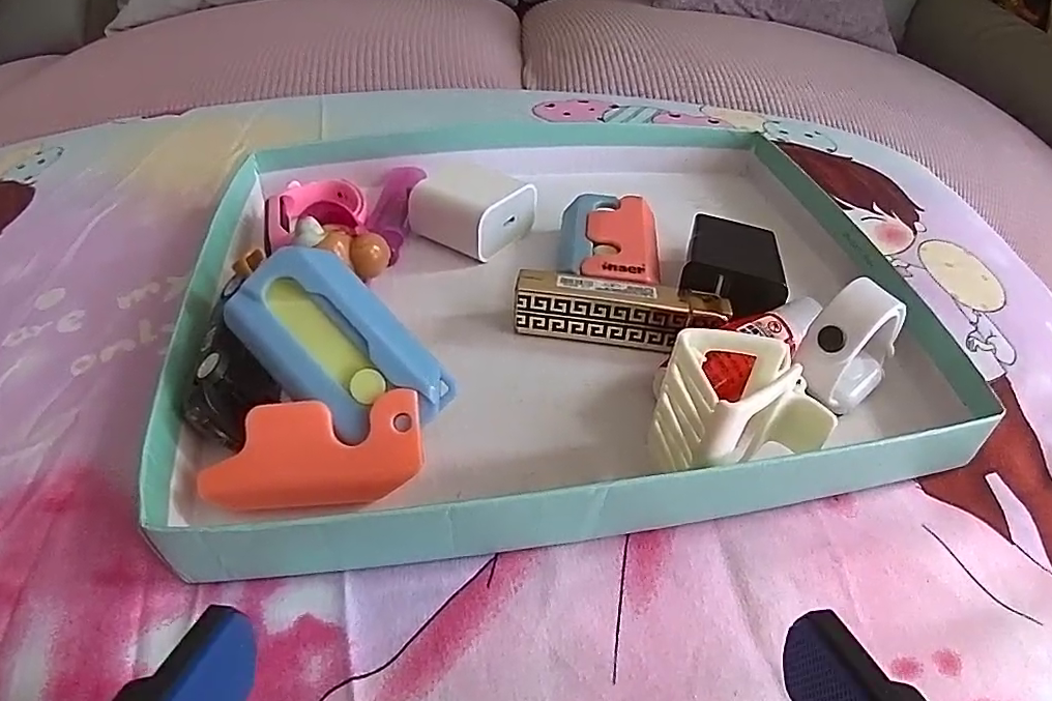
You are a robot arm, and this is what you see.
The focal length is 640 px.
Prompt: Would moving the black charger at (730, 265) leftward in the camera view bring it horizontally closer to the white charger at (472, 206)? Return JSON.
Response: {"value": "yes"}

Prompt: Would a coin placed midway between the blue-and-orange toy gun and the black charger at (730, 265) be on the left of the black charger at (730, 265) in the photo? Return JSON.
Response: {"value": "yes"}

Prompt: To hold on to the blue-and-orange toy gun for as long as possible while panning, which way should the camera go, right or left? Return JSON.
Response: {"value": "left"}

